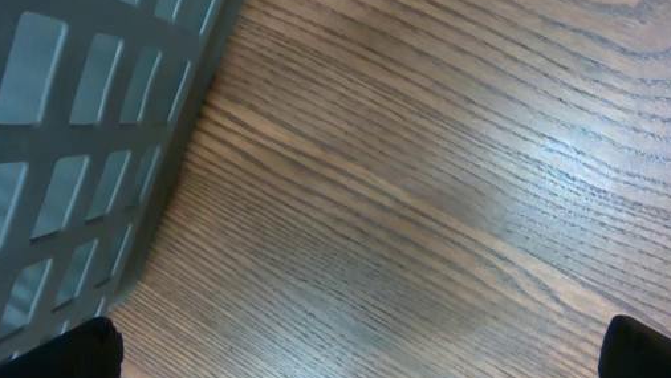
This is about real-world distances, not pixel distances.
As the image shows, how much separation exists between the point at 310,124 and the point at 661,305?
0.602 feet

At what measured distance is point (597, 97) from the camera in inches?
7.36

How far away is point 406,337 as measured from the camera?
0.215 metres

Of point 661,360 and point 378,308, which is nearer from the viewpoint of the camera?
point 661,360

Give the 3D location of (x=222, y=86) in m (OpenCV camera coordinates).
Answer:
(-0.058, -0.052, 0.223)

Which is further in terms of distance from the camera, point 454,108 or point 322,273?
point 322,273

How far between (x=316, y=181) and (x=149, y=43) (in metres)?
0.096

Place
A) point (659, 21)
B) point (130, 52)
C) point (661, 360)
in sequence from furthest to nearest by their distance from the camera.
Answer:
1. point (659, 21)
2. point (130, 52)
3. point (661, 360)

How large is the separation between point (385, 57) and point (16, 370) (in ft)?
0.585

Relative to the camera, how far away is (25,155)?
12.8cm

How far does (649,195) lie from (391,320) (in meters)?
0.132

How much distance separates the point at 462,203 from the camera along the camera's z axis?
0.668 feet

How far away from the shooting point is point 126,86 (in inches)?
6.26

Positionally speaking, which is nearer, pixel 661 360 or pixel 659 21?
pixel 661 360

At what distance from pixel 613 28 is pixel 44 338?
10.83 inches

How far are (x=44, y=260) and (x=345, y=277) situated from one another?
0.128 m

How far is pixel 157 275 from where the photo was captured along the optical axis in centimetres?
24.2

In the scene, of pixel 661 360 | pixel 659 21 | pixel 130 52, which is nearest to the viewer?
pixel 661 360

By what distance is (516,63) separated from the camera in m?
0.193

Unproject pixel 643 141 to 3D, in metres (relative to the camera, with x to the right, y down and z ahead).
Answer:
(0.137, -0.021, 0.184)

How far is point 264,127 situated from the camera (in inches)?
8.68

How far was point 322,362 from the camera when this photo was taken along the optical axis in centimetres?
22.6

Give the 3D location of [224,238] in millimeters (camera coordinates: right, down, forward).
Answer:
(-59, 26, 231)
